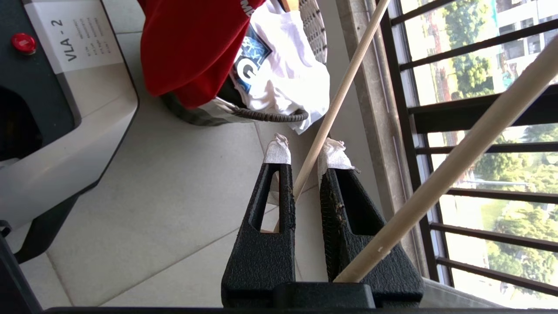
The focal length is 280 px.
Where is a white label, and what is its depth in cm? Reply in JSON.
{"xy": [70, 22], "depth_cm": 43.0}
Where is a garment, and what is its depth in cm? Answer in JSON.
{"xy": [280, 76], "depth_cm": 52.8}
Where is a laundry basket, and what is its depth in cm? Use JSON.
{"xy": [221, 111], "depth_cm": 49.2}
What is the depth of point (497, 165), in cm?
73.2
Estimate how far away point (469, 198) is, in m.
0.809
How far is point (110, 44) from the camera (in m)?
0.460
